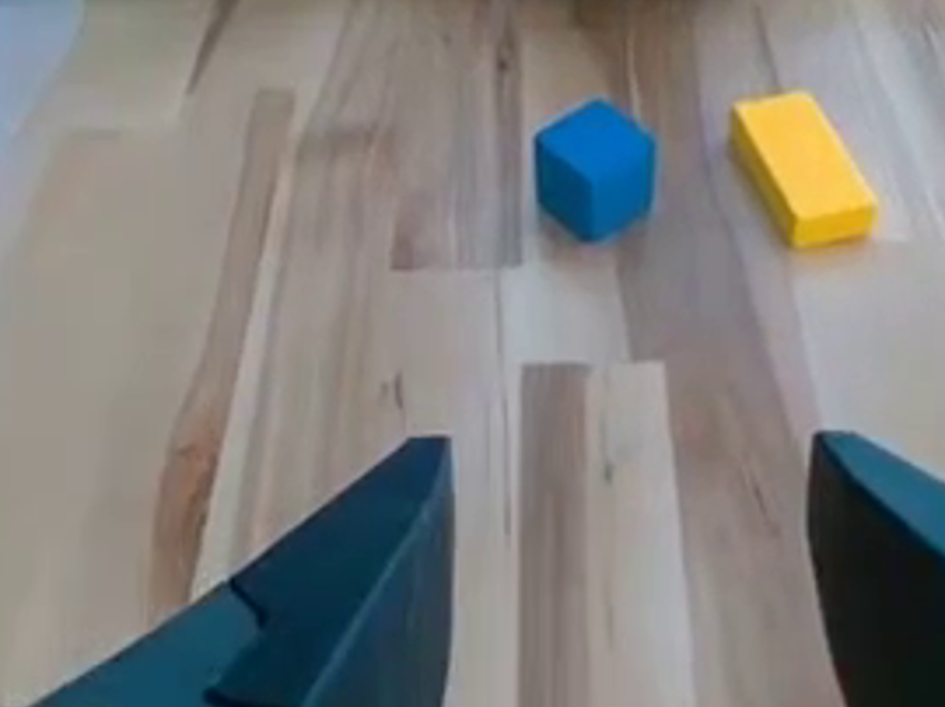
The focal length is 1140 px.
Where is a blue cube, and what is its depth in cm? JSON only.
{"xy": [596, 148], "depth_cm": 37.4}
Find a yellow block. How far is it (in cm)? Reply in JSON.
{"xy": [789, 148], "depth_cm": 39.3}
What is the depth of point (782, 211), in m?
0.382
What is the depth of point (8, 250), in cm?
38.7
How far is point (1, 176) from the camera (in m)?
0.413
